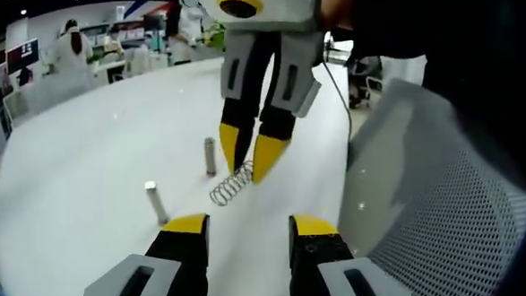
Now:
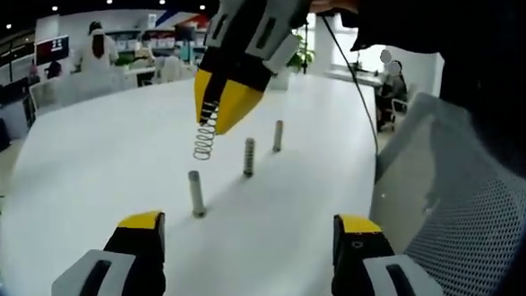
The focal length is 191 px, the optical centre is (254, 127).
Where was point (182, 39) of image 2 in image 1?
[151, 29]
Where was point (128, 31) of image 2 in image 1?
[97, 26]
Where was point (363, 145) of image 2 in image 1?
[336, 130]
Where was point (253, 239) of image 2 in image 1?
[219, 243]
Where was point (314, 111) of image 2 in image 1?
hidden
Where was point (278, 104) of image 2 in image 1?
hidden
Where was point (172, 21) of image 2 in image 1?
[141, 11]
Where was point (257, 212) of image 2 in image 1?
[222, 213]
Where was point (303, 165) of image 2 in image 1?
hidden
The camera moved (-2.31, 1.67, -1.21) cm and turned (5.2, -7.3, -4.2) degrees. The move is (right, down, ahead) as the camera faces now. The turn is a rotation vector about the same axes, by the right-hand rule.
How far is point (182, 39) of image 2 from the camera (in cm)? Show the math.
In image 1: (151, 29)
Lens distortion: too large to triangulate
Depth ≈ 378.4 cm
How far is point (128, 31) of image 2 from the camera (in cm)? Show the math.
In image 1: (97, 26)
Lens distortion: too large to triangulate
Depth ≈ 355.7 cm
